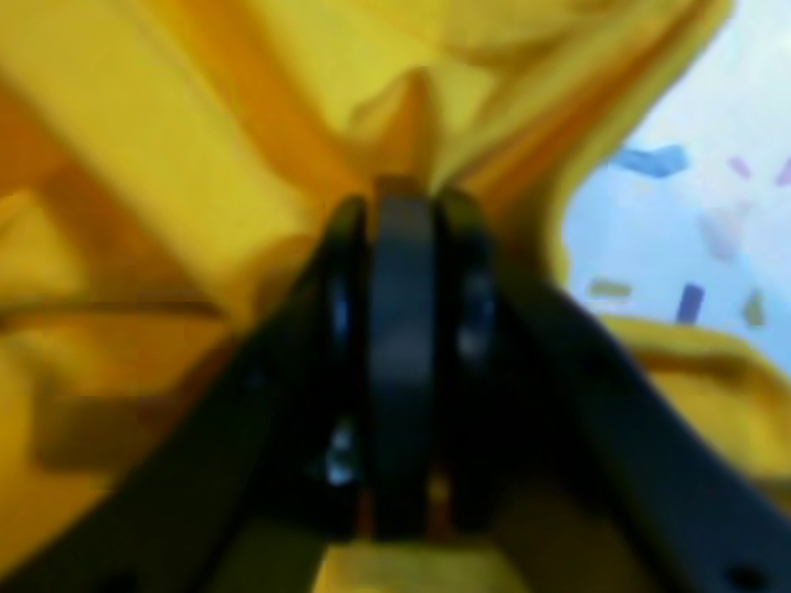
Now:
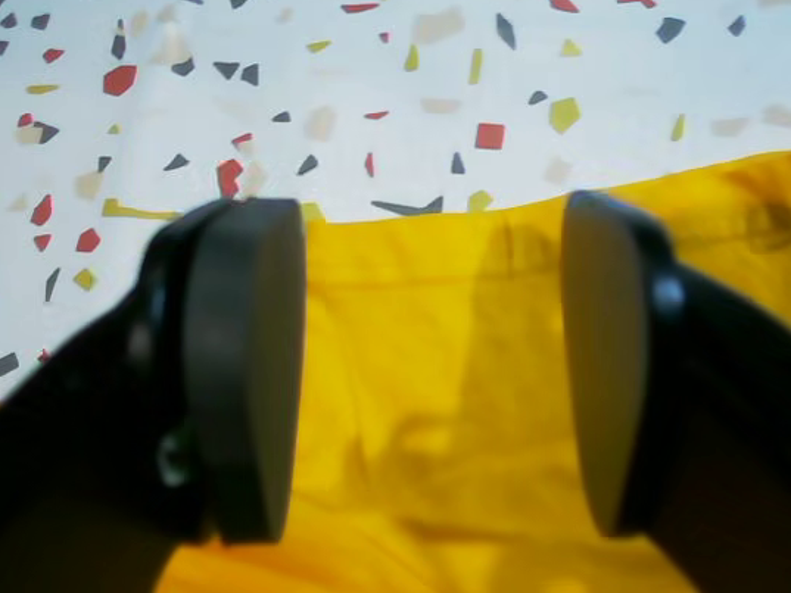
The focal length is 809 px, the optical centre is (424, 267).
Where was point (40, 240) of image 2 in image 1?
out of view
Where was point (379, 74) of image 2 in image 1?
out of view
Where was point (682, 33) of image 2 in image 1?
out of view
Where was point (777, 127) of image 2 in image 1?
out of view
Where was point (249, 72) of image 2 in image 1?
out of view
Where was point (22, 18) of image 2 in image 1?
out of view
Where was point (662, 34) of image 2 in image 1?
out of view
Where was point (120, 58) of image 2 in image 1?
out of view
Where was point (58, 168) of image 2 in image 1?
out of view
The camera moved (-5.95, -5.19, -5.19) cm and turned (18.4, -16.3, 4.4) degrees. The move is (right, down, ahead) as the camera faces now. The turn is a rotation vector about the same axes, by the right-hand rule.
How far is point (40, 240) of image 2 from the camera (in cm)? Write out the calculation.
Match in image 1: out of view, so can't triangulate
Estimated depth ≈ 27.8 cm
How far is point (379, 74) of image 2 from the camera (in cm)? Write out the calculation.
Match in image 1: out of view, so can't triangulate
Estimated depth ≈ 28.0 cm
